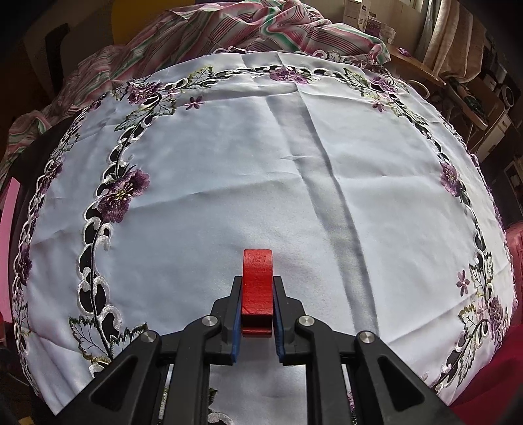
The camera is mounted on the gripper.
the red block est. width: 15mm
